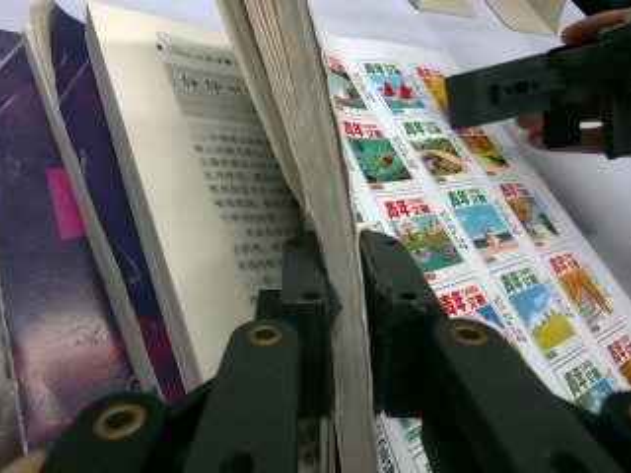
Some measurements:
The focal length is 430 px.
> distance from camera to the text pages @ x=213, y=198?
13.6 centimetres
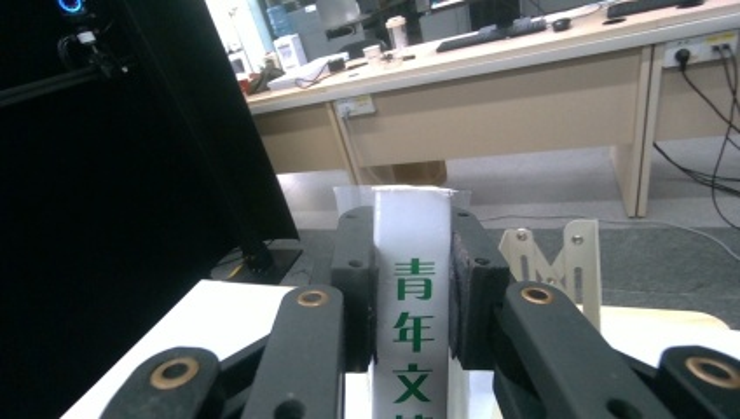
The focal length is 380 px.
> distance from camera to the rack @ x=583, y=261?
34.1 centimetres
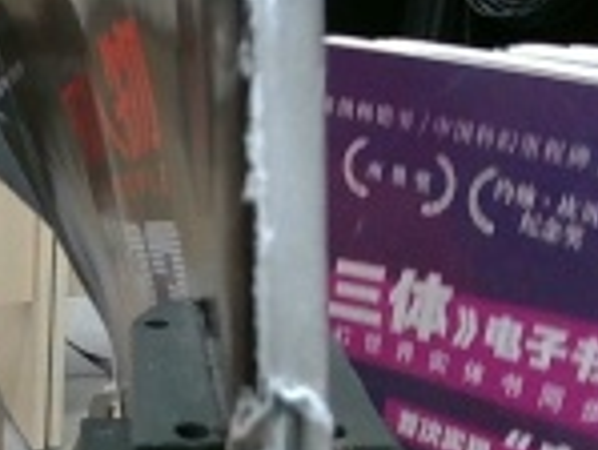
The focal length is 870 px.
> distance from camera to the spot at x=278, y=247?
6.6 centimetres
